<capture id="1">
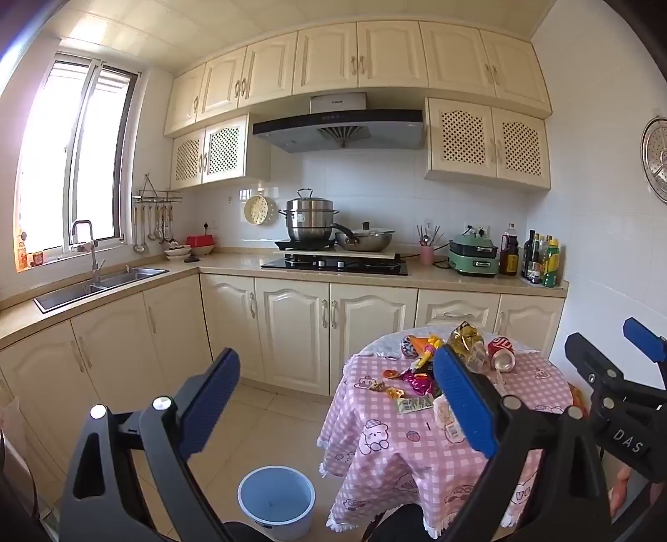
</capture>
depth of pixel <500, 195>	4.6 feet
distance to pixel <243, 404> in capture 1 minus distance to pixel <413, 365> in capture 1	2.7 feet
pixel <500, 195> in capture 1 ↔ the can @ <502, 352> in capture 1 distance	4.4 feet
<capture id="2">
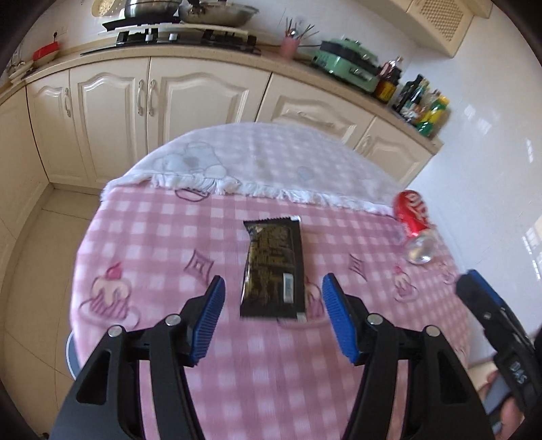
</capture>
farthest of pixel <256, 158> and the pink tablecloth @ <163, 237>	Pixel <256, 158>
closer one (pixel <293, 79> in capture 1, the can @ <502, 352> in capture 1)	The can @ <502, 352> in capture 1
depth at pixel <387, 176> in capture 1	5.1 feet
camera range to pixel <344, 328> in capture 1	4.0 feet
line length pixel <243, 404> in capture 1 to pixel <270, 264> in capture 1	2.8 feet
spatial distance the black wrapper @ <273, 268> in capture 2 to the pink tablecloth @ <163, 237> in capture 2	0.3 feet
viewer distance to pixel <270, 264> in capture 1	4.6 feet
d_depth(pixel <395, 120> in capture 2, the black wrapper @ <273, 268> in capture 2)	1.5 feet
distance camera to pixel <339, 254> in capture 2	0.7 feet
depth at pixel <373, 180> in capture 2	1.1 feet
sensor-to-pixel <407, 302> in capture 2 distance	0.7 feet
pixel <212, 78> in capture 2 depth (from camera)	1.7 feet
